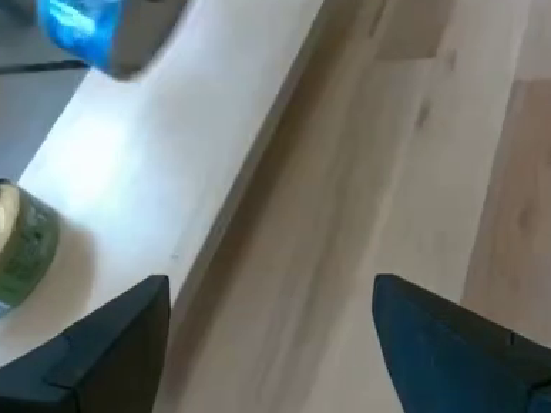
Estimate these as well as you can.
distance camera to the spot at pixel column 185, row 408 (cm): 24.0
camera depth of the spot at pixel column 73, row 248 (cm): 27.3
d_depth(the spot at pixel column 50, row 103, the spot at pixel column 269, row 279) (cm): 211.7
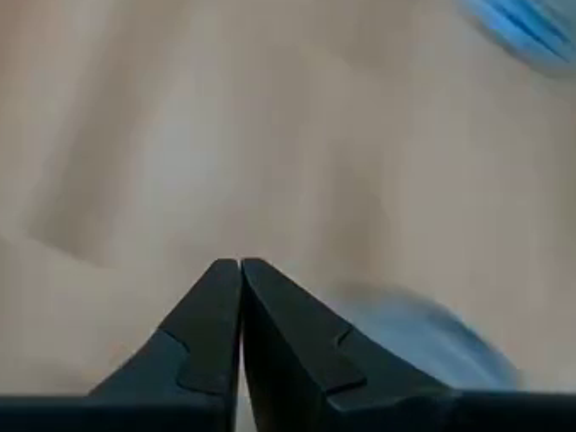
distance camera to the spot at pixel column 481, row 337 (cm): 23.3
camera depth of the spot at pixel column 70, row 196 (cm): 19.6
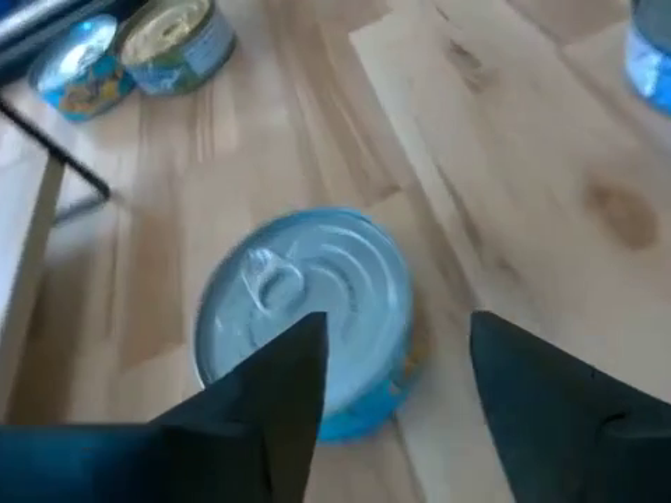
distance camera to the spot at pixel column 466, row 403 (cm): 15.6
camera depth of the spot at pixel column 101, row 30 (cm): 37.6
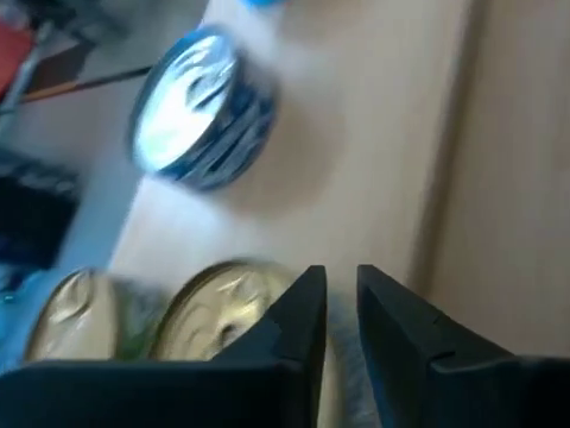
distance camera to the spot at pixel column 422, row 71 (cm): 15.6
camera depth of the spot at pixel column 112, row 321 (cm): 17.4
